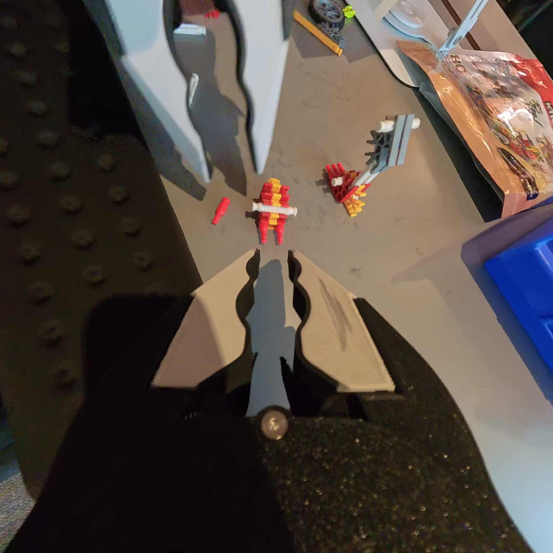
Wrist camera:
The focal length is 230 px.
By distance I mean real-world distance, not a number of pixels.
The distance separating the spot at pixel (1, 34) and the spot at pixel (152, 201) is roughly 14 cm.
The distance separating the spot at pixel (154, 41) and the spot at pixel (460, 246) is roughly 28 cm.
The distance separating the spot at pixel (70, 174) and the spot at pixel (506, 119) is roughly 49 cm.
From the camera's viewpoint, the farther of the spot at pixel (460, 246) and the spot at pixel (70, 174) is the spot at pixel (460, 246).
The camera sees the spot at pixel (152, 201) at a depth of 14 cm.
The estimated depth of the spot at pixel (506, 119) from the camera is 31 cm.
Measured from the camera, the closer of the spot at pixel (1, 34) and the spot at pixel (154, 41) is the spot at pixel (154, 41).
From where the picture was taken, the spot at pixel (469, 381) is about 19 cm away.
